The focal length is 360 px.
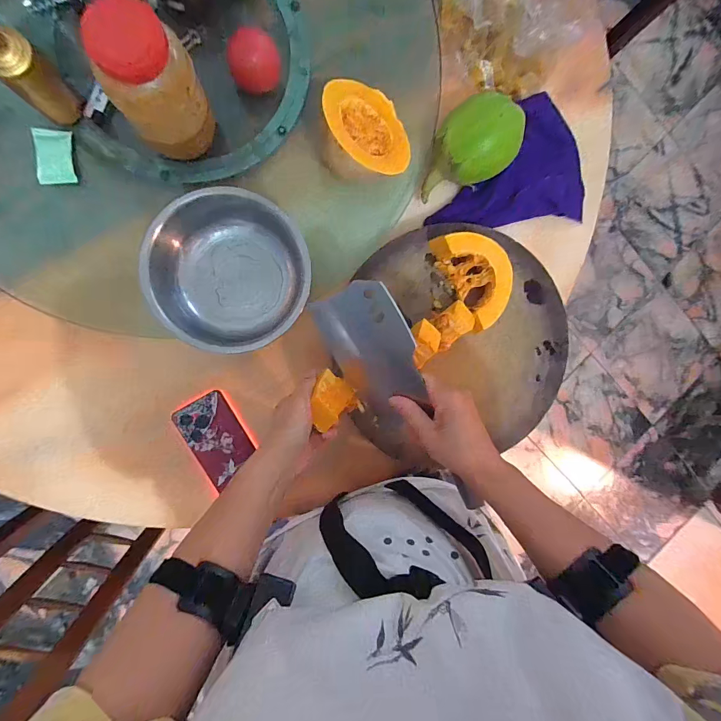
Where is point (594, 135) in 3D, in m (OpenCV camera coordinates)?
(0.389, -0.373, 0.602)

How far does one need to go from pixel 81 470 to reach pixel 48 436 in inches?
2.53

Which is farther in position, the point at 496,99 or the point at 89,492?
the point at 89,492

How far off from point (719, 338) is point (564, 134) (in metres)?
1.501

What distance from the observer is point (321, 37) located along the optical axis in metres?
0.520

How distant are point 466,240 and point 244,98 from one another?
0.381 m

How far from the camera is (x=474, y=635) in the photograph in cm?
21.9

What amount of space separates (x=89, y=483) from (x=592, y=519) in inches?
66.20

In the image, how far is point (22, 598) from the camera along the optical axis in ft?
1.727

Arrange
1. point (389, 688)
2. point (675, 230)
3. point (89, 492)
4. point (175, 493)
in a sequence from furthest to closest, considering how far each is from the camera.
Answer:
1. point (675, 230)
2. point (175, 493)
3. point (89, 492)
4. point (389, 688)

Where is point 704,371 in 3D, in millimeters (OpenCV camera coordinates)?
(1426, 45, 1502)

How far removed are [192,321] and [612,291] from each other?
1.560m

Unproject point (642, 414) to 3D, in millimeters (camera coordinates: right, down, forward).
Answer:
(1132, 217, 1456)

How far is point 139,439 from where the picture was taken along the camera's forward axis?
0.543 meters

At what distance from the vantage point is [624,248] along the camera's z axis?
1411 millimetres

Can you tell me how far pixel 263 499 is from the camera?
35.3 cm

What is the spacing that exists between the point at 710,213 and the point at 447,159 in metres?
1.632

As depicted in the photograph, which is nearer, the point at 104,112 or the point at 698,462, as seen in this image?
the point at 104,112

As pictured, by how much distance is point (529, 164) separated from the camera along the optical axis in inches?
22.70

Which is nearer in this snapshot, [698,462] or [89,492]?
[89,492]

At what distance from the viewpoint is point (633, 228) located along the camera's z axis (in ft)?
4.589

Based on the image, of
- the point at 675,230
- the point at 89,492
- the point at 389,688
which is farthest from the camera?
the point at 675,230

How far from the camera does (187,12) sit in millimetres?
486
